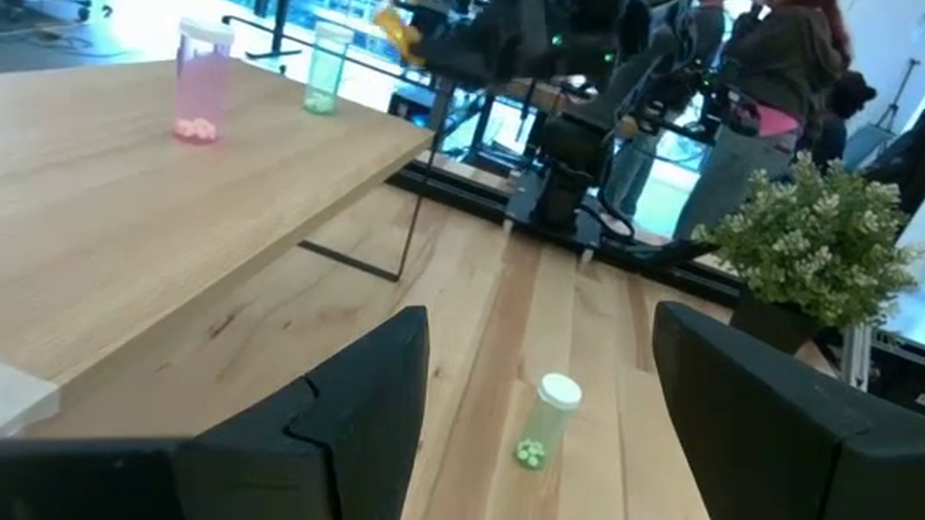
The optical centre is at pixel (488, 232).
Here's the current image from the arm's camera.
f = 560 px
[request] Give the coordinates of the pink white-capped bottle relative to where the fingertips meet when the gripper is closed, in millimeters, camera axes x forward, y right, z down.
[reply] [172, -155, -118]
